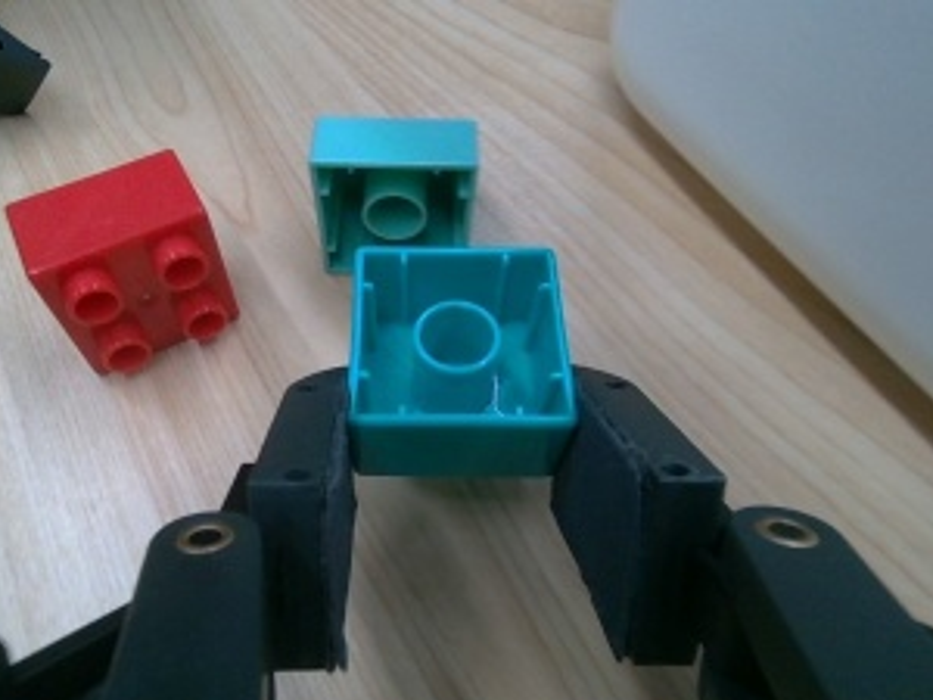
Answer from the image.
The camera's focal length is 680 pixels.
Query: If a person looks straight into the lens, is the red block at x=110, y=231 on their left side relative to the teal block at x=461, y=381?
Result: No
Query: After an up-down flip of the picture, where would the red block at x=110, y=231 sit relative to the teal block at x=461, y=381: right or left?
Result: Left
